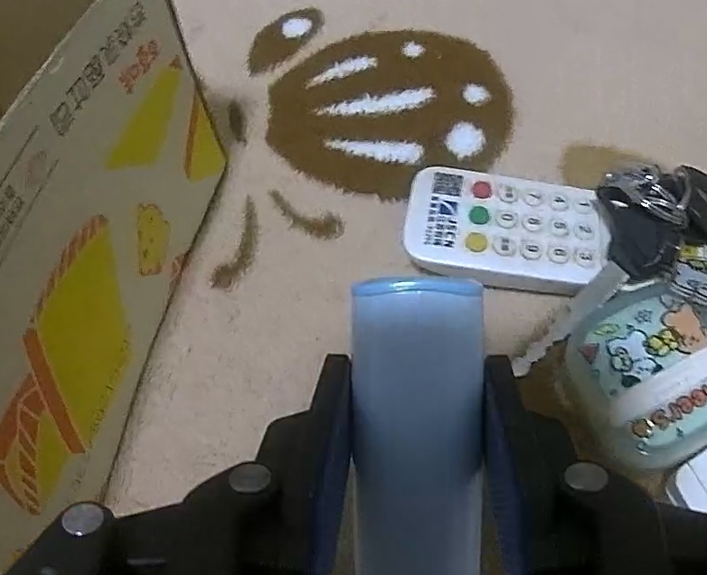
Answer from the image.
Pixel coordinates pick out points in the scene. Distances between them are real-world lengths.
The segment joining pixel (288, 304) and pixel (661, 388) has a length of 129 millimeters.
The segment joining pixel (637, 334) and pixel (462, 165) has a length of 104 millimeters.
The segment joining pixel (653, 36) and pixel (272, 333) has a length of 255 millimeters.
Looking at pixel (637, 334) and pixel (288, 304), what sits nearer the lens is pixel (637, 334).
The camera depth at pixel (702, 475) is 135 millimeters.
The nearer to the camera, of pixel (653, 36) and pixel (661, 388), is pixel (661, 388).
